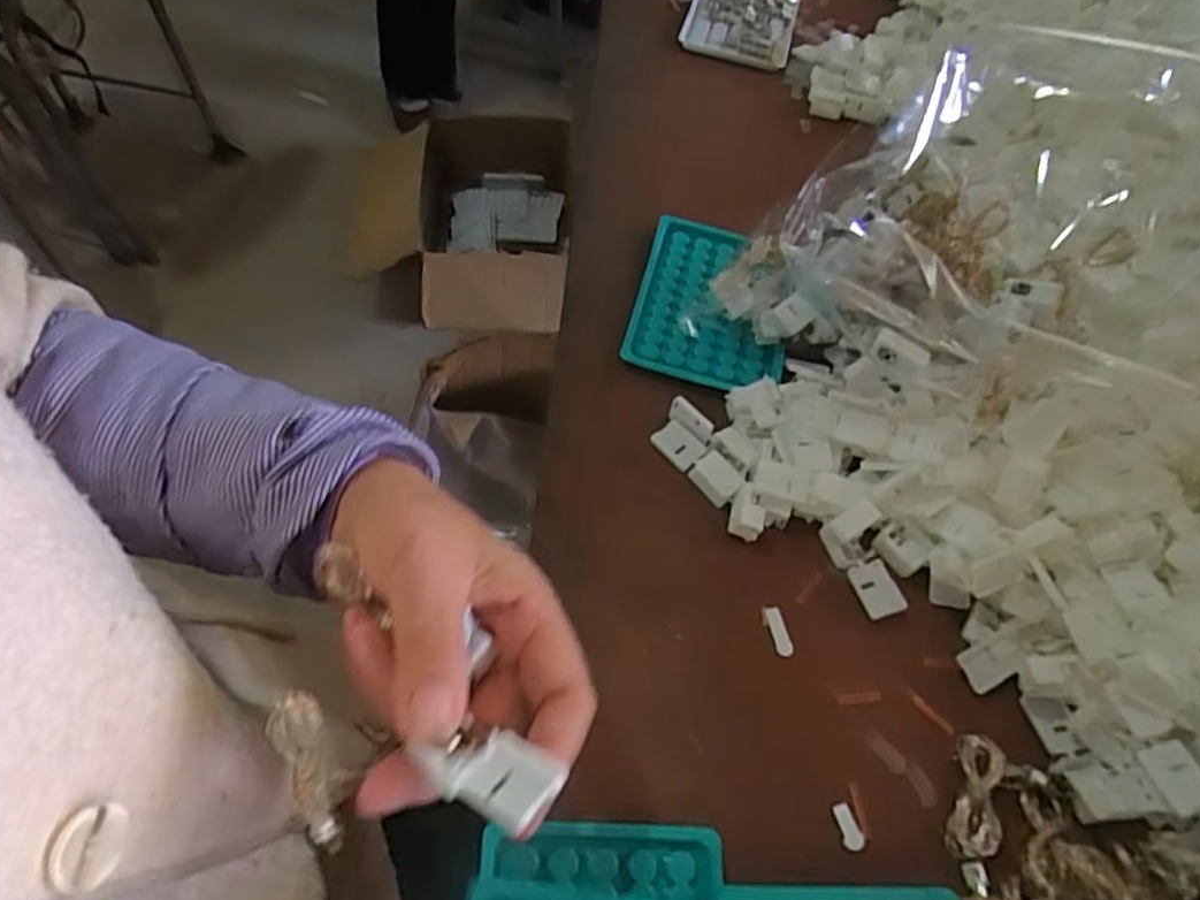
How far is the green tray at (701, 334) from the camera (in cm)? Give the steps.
Opposite edges: (629, 315), (784, 362)
Real size ≈ 10.1 cm
Size in the image = sqrt((784 - 629)^2 + (362 - 315)^2) = 162 px
Focal length ≈ 730 px
Distance = focal length * real size / size in the image = 730 * 10.1 / 162 = 45.5 cm
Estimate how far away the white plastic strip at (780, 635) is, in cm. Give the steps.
Opposite edges: (769, 607), (788, 657)
Real size ≈ 2.6 cm
Size in the image = sqrt((788 - 769)^2 + (657 - 607)^2) = 53 px
Distance = focal length * real size / size in the image = 730 * 2.6 / 53 = 35.8 cm
